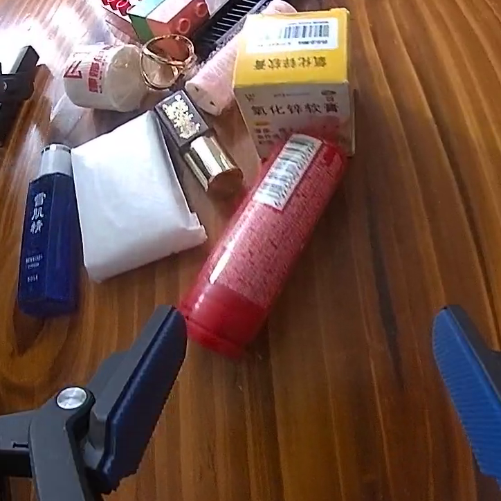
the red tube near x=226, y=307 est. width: 27 millimeters
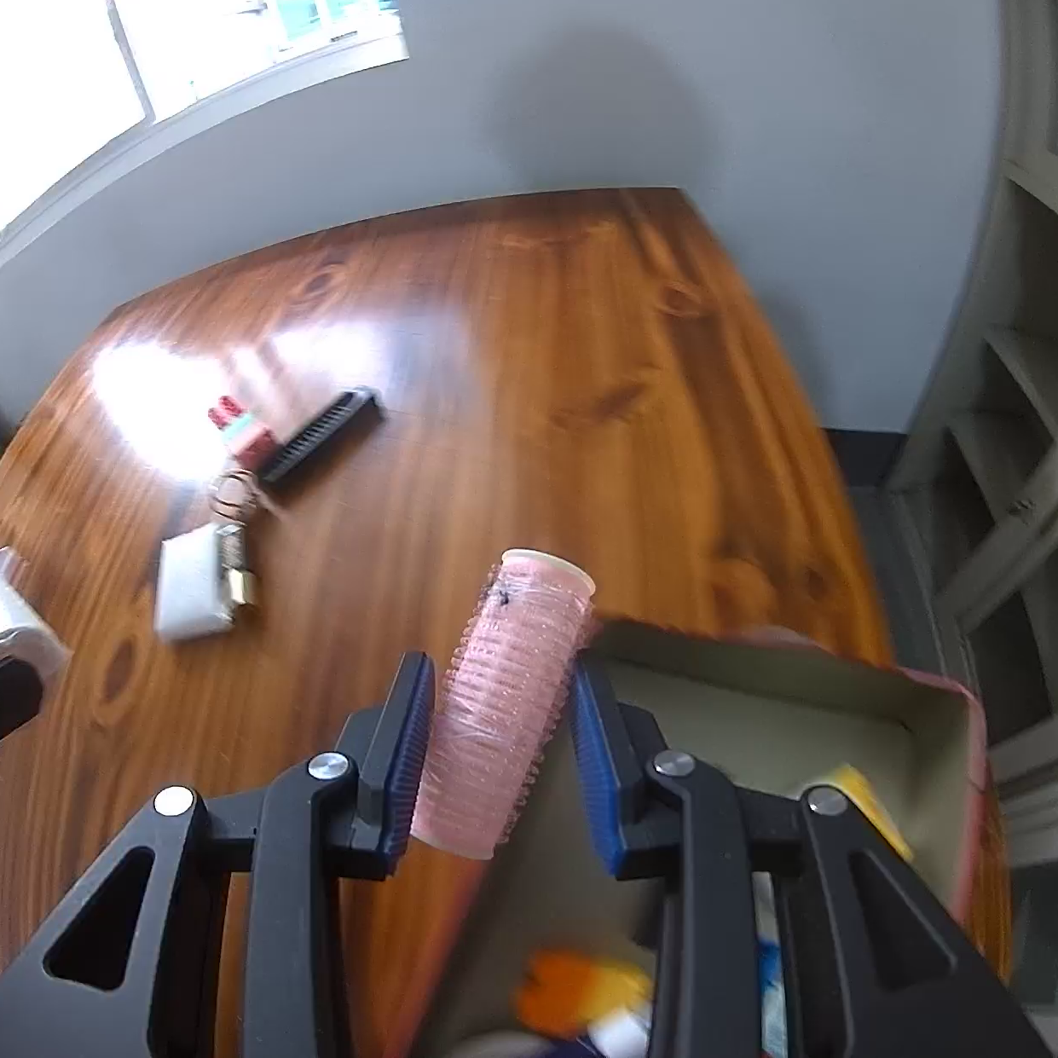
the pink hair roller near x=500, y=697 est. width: 27 millimeters
